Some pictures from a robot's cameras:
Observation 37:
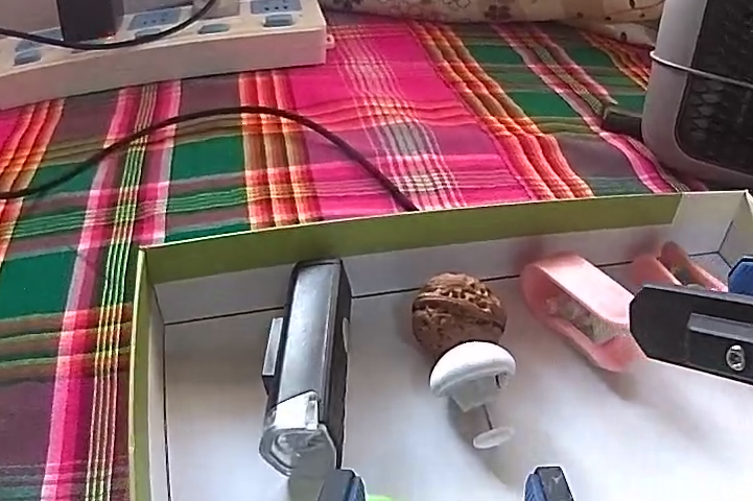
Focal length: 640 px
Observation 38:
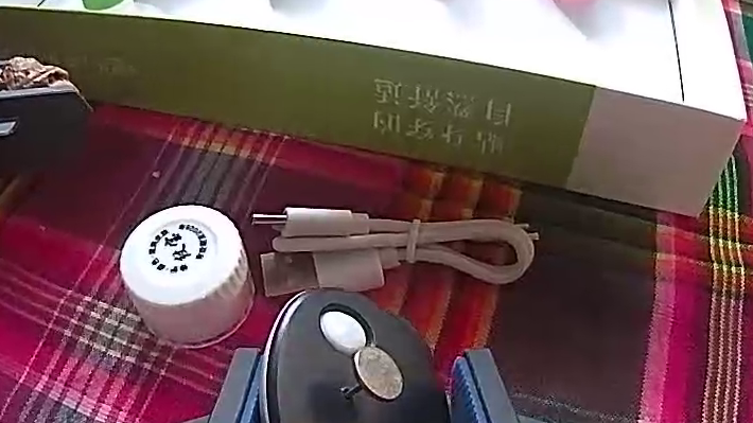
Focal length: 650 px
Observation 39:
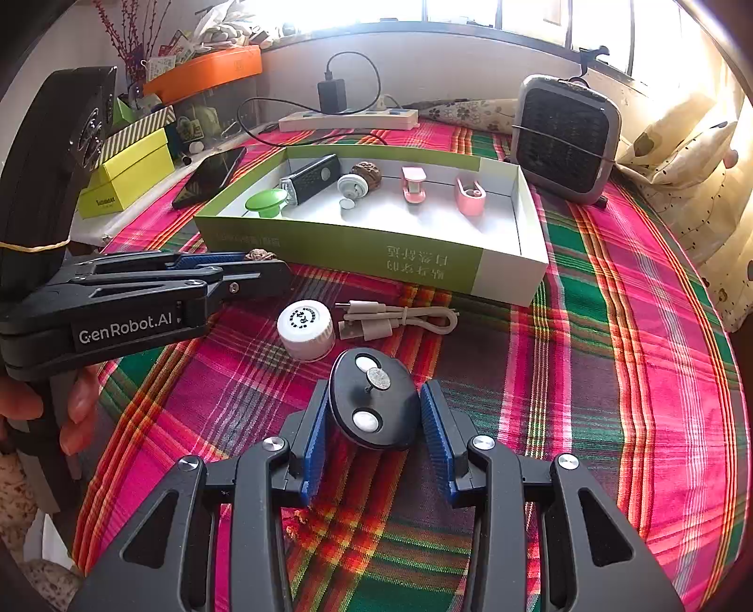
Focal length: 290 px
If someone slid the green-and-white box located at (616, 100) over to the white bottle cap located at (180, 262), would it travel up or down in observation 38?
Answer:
Down
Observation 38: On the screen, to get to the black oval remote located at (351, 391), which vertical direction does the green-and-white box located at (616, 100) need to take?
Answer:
Down
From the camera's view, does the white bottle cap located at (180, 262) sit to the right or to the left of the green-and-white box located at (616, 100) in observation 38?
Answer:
Left
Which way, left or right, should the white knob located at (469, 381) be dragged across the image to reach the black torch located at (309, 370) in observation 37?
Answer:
Left
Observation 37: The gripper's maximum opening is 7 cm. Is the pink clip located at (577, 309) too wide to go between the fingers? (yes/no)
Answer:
No
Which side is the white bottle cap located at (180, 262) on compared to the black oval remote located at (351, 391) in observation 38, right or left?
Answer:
Left
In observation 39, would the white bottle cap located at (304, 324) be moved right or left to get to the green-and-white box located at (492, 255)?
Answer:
Right
